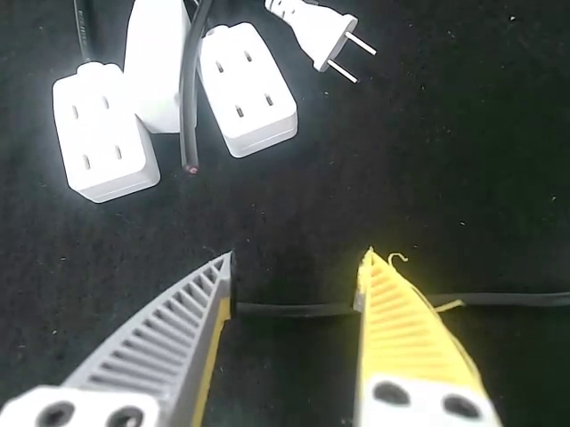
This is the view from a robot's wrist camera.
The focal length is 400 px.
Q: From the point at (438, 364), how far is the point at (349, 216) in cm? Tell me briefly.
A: It's about 8.6 centimeters.
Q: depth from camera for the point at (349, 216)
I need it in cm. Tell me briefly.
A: It's about 16.3 centimeters away.
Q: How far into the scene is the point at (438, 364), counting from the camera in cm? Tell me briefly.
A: Roughly 8.2 centimeters.
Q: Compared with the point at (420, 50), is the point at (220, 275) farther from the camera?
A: No
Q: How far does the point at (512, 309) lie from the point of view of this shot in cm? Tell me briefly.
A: About 15.3 centimeters.
